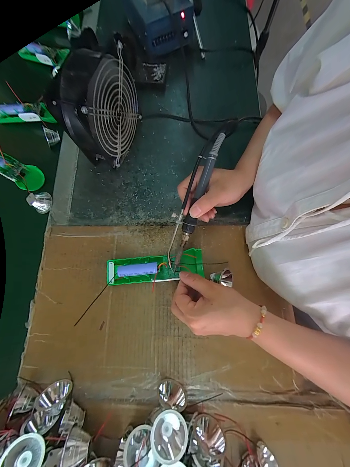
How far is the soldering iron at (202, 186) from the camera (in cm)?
26.0
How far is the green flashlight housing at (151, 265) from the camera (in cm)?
28.7
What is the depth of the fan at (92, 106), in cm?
29.3
